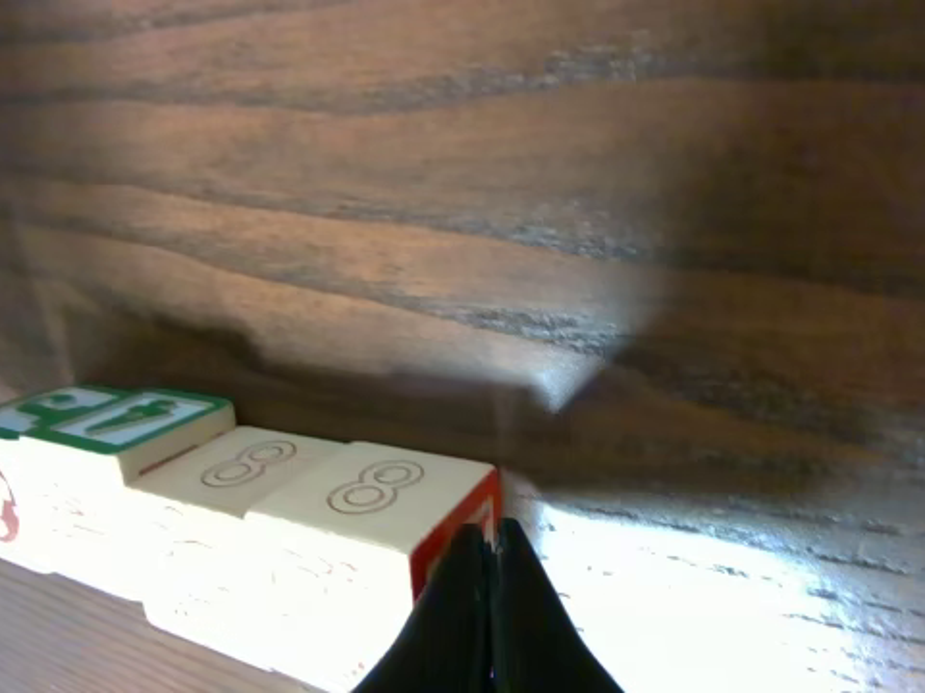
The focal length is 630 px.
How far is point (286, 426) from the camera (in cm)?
13.0
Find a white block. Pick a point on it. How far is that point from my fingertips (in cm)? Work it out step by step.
Where the fingertips would meet: pixel (474, 573), depth ≈ 9.5 cm
White block: pixel (351, 530), depth ≈ 9.1 cm
Forward = object depth - fingertip depth = 9.1 - 9.5 = -0.4 cm
Right of the fingertips ≈ -1.8 cm
Down from the fingertips ≈ -0.8 cm
Total distance = √(forward² + right² + down²) = √((-0.4)² + (-1.8)² + (-0.8)²) = 2.0 cm
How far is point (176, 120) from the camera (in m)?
0.122
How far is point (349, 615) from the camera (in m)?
0.093
